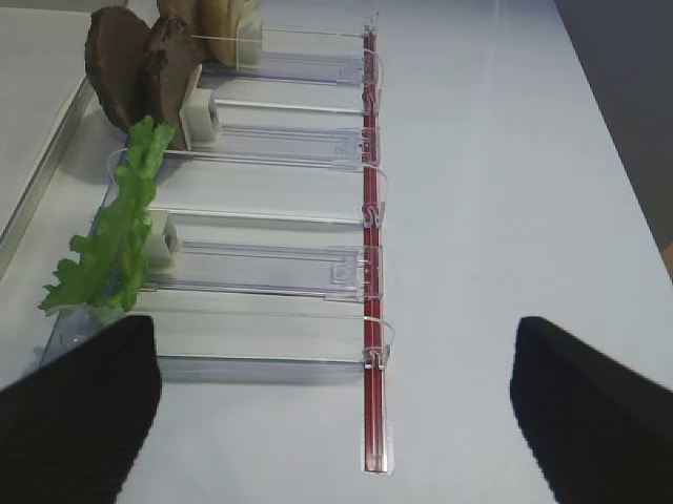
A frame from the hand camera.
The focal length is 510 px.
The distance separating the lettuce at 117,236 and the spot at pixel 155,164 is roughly 3.8 centimeters.
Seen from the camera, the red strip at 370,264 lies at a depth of 33.8 centimeters.
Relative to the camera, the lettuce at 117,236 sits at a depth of 23.7 centimeters.
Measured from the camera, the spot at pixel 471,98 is 45.0 centimeters away.
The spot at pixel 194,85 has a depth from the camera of 35.4 centimeters.
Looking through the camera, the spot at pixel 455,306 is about 32.3 centimeters away.
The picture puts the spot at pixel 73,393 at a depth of 8.6 centimeters.
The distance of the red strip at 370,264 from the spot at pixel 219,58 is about 22.2 centimeters.
